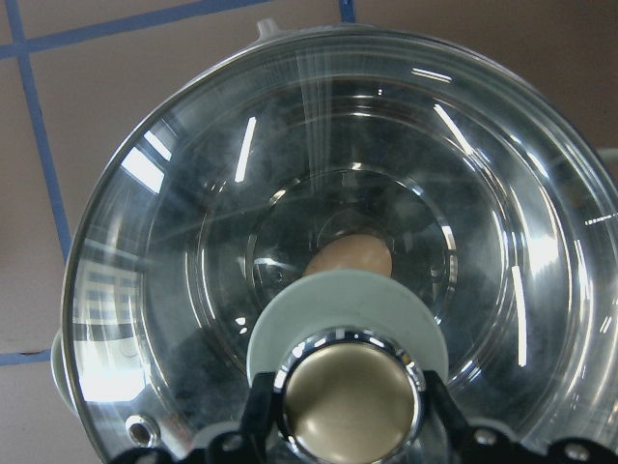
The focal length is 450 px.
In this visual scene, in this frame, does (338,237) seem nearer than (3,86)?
Yes

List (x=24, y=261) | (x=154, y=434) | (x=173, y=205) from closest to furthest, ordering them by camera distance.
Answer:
(x=154, y=434), (x=173, y=205), (x=24, y=261)

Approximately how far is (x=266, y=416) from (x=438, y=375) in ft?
0.201

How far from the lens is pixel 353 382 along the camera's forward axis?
0.433 feet

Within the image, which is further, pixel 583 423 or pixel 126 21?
pixel 126 21

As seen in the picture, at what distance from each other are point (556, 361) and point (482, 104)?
11.9cm

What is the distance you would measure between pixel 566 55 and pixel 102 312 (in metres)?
0.313

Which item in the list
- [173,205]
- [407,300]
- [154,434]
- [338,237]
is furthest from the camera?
[338,237]

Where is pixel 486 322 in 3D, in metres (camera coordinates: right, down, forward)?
(0.103, 0.056, 0.268)

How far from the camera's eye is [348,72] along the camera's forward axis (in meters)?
0.201

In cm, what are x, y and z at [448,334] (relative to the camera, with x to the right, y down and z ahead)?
(8.4, 6.6, 28.0)

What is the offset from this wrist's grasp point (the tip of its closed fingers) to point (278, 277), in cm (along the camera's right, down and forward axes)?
(-3.5, -2.8, 13.6)

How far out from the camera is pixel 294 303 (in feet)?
0.518

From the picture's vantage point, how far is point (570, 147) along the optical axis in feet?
0.558

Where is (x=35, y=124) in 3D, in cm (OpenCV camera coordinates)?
(-21.3, -8.0, 33.8)

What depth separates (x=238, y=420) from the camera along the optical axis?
0.794 ft

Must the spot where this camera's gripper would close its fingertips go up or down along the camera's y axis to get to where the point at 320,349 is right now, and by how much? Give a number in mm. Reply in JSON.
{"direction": "up", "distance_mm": 24}

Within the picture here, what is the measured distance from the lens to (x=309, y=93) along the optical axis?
0.710 feet

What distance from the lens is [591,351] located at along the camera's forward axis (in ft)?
0.608

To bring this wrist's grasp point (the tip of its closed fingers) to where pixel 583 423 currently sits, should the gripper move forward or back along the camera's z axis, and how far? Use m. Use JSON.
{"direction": "forward", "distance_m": 0.023}

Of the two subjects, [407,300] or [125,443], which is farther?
[125,443]

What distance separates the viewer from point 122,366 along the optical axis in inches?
8.13

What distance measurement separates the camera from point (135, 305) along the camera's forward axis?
217mm

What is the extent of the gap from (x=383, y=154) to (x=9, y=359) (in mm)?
350

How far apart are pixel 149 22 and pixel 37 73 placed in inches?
3.77

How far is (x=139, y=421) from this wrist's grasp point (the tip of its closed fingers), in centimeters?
10.2

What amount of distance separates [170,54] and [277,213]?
5.64 inches
